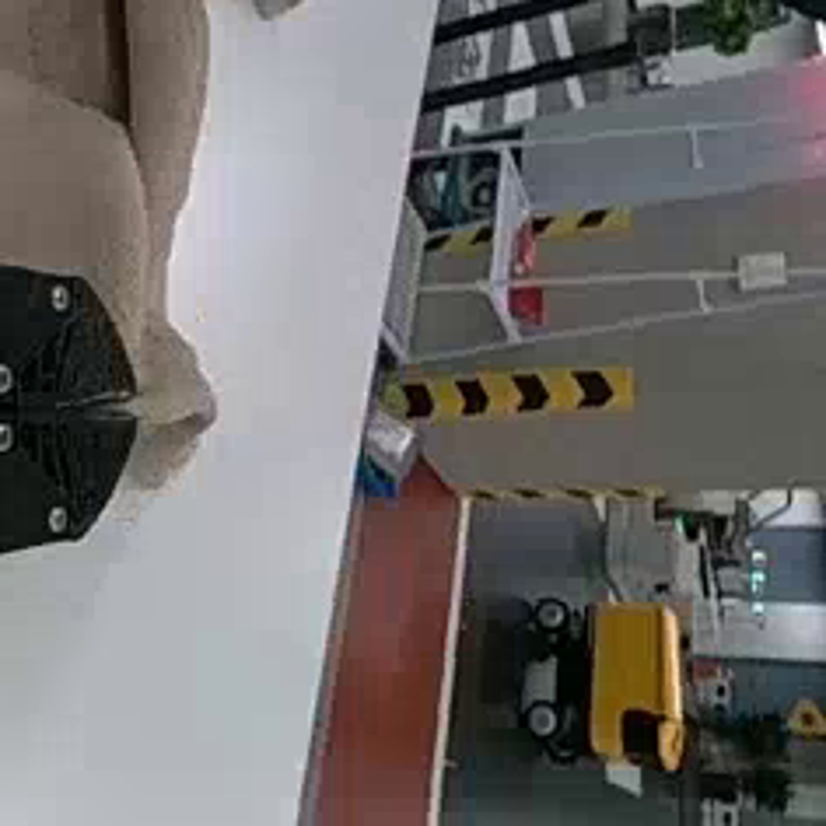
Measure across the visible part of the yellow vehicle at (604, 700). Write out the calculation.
Physical span ≈ 71.3 cm
Endpoints: (601, 756), (611, 606)
Span in the image = √((611 − 601)² + (756 − 606)²) = 150 px
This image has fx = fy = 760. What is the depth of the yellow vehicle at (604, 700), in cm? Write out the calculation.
Distance = focal length × physical span ÷ span in the image = 760 × 71.3 ÷ 150 = 361.3 cm
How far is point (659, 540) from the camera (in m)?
6.253
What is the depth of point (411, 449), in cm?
235.3
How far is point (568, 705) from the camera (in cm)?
383.4
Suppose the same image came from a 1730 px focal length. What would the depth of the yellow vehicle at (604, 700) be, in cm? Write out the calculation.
Distance = focal length × physical span ÷ span in the image = 1730 × 71.3 ÷ 150 = 822.3 cm
